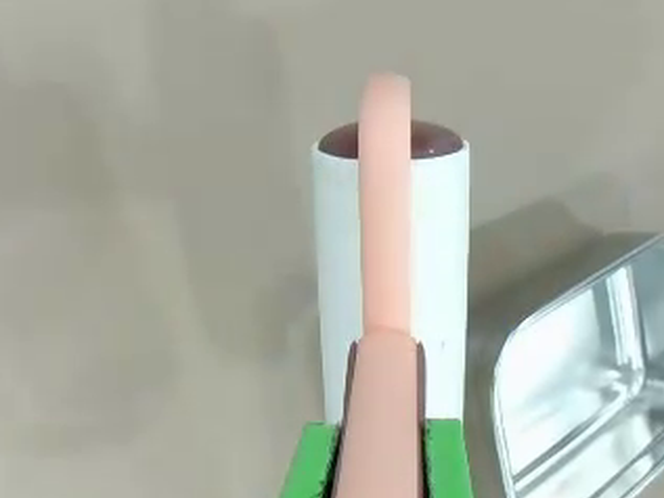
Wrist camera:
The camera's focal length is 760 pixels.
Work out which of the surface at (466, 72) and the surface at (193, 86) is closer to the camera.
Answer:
The surface at (193, 86).
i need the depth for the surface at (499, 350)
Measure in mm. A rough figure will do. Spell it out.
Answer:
Three hundred three millimetres.
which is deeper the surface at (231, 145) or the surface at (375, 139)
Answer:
The surface at (231, 145).
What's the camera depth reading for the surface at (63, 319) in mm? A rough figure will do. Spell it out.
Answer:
Two hundred fifty-five millimetres.
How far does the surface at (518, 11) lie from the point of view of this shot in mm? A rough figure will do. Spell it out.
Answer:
Three hundred seventy-four millimetres.
